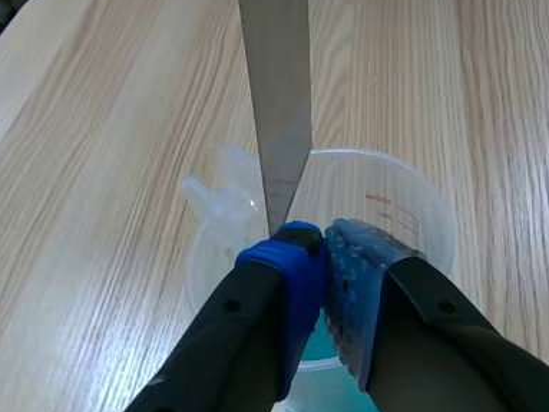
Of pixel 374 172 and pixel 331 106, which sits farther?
pixel 331 106

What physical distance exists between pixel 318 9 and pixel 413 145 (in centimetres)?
18.1

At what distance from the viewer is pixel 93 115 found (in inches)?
16.84

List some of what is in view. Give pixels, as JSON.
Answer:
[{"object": "beaker", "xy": [417, 204]}, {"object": "strip", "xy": [271, 39]}]

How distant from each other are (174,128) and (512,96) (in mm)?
227

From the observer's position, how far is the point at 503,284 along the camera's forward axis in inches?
10.79

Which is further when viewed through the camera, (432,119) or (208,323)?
(432,119)

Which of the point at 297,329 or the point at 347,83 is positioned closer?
the point at 297,329

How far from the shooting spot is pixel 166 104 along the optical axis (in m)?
0.421

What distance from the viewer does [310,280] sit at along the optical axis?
0.110m

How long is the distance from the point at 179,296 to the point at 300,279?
0.211 m

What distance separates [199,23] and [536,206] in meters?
0.319

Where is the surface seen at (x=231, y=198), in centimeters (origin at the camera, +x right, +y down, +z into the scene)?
(-1.8, -0.3, 24.2)

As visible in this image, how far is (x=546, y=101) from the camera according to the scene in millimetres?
352

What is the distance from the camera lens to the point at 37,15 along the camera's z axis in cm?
55.1

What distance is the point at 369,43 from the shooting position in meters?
0.426

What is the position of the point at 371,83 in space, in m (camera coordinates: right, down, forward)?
(0.068, -0.085, 0.393)

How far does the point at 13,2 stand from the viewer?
2.762ft
